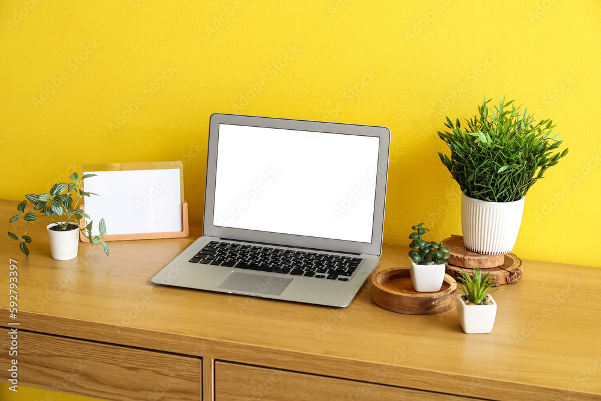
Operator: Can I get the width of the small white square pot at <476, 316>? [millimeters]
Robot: 63 mm
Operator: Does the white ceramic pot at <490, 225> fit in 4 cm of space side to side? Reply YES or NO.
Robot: NO
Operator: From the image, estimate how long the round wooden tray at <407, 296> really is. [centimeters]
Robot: 13.3 cm
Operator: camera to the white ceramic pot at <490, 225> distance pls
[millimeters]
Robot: 1446 mm
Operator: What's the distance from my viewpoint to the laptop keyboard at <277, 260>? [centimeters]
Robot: 149.2 cm
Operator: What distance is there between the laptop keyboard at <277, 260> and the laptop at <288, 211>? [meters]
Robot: 0.105 m
